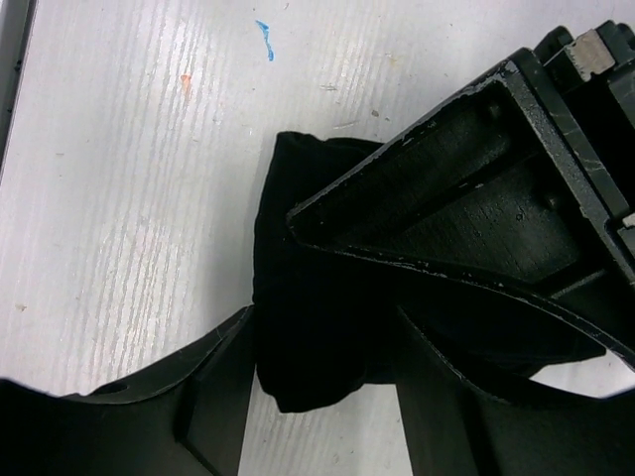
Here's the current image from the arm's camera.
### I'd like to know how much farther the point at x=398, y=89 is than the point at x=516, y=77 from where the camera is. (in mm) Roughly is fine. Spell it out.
seventy-five millimetres

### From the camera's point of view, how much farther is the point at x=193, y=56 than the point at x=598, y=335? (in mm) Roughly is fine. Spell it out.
fifty-one millimetres

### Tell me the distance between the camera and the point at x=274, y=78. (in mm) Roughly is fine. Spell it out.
one hundred fifty-seven millimetres

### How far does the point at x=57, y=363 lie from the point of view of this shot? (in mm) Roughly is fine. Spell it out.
one hundred forty-five millimetres

